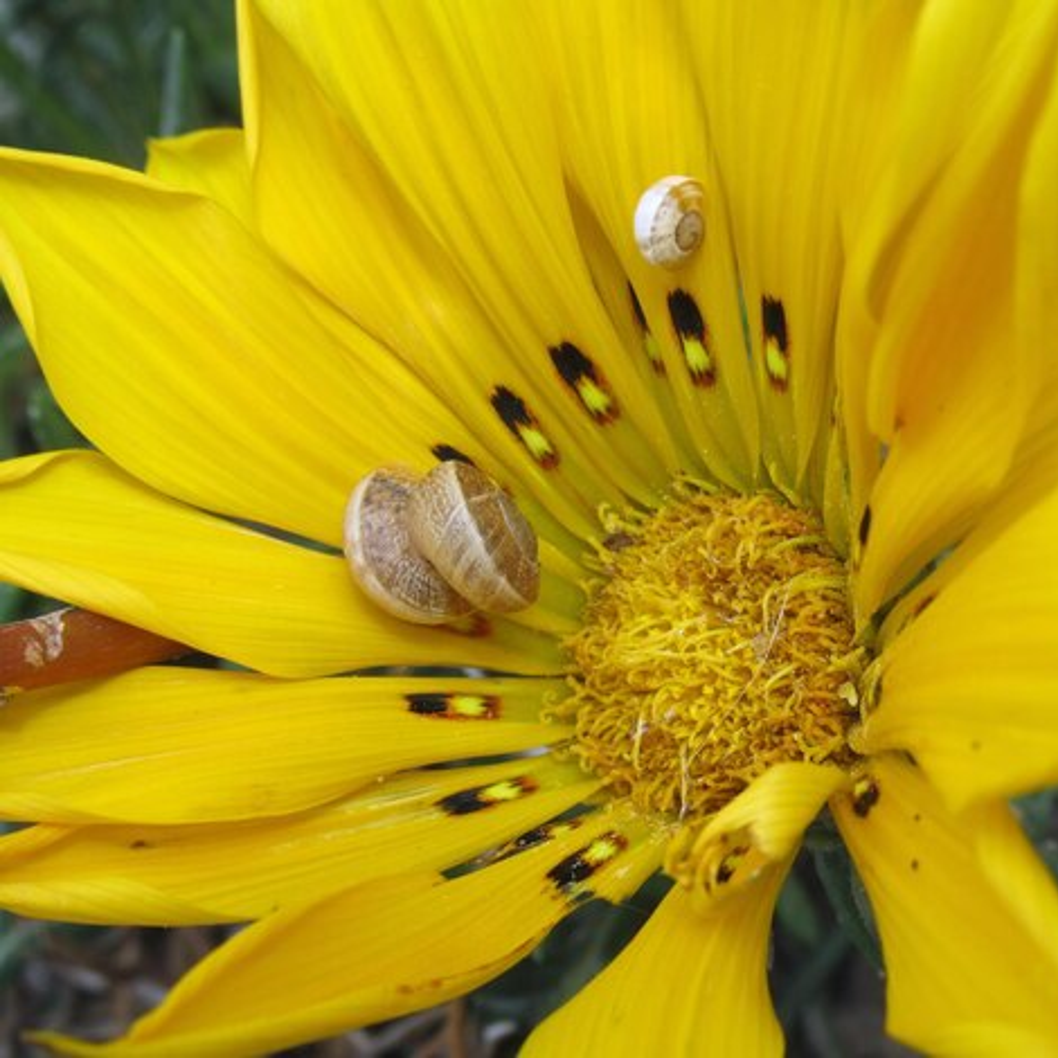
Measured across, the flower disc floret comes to 1.9 centimeters.
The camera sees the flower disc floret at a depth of 17.6 centimeters.
